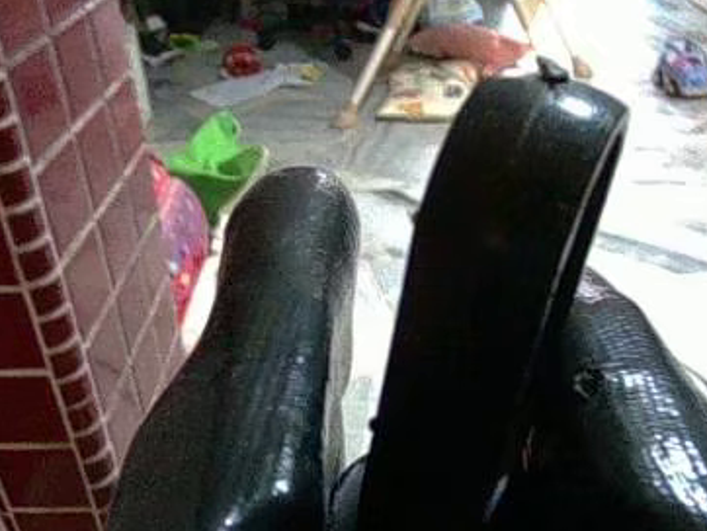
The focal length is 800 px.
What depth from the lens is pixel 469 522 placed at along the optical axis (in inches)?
2.62

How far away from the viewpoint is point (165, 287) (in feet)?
1.830

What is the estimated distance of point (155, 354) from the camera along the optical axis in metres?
0.528

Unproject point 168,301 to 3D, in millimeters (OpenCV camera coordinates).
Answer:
(-130, 25, 563)

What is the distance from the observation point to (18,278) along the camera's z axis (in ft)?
1.194

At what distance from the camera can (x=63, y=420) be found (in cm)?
41.3

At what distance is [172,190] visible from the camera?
82.4 cm

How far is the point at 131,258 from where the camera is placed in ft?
1.592

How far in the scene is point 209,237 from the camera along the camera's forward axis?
901 millimetres

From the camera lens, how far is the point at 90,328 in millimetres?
417
